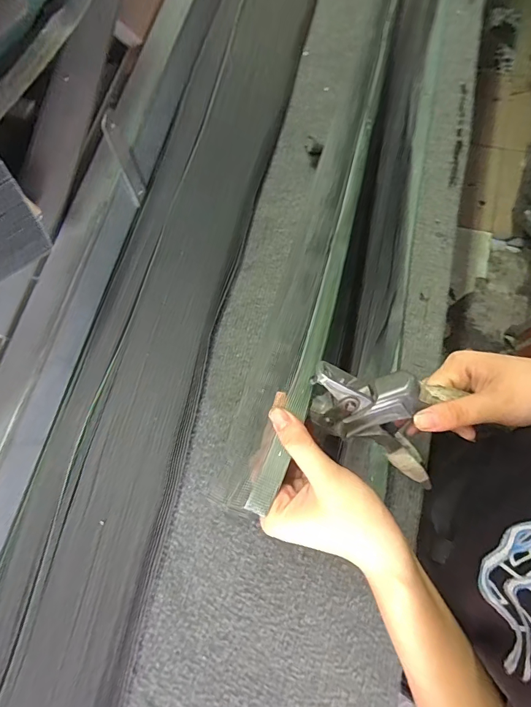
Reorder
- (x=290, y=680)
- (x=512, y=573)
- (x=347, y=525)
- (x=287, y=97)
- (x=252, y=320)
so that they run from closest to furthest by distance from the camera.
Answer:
(x=512, y=573)
(x=347, y=525)
(x=290, y=680)
(x=252, y=320)
(x=287, y=97)

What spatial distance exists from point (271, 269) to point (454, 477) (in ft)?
1.02

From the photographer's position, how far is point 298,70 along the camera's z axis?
0.62 meters

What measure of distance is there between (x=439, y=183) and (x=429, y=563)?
456mm

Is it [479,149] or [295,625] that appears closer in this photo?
[295,625]

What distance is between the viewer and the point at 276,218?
0.54 meters

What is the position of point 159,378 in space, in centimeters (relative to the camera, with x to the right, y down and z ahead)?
(-12.2, 2.9, 46.6)

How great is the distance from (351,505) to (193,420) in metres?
0.24

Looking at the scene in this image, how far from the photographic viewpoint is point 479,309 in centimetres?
154.7

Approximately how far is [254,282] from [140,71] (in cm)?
31.0

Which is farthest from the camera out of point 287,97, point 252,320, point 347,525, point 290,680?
point 287,97

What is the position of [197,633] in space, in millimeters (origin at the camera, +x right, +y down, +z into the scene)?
(-67, 274, 398)

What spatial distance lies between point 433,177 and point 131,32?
450 mm

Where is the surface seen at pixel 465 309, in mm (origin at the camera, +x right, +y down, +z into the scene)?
(765, -168, 1552)

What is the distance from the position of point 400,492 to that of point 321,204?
305 mm

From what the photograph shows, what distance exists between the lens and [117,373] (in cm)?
46.7

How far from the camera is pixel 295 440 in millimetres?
265

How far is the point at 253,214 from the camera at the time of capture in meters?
0.53

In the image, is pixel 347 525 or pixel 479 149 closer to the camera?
pixel 347 525

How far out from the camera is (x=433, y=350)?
470 millimetres

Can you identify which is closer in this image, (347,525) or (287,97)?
(347,525)

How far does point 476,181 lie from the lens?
5.698 ft

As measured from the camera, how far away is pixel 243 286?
50.5 cm
